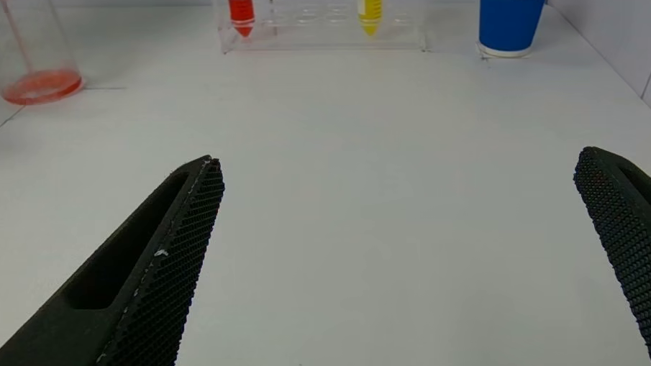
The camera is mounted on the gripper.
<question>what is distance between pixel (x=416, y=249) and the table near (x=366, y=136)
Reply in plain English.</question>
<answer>Estimated: 13.6 centimetres.</answer>
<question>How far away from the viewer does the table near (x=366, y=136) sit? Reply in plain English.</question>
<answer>I'd estimate 39.7 centimetres.</answer>
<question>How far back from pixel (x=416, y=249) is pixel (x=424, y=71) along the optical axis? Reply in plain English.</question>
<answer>Something like 20.0 centimetres.</answer>
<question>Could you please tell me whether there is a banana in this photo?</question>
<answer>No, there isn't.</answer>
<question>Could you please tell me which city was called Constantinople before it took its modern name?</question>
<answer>Istanbul was formerly called Constantinople.</answer>
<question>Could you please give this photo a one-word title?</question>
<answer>Workspace</answer>
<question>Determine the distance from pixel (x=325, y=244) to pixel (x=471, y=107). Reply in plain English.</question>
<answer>It comes to 21.4 centimetres.</answer>
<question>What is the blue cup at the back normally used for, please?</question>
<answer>Holding drinks</answer>
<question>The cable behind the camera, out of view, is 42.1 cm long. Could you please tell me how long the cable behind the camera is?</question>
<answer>42.1 cm</answer>
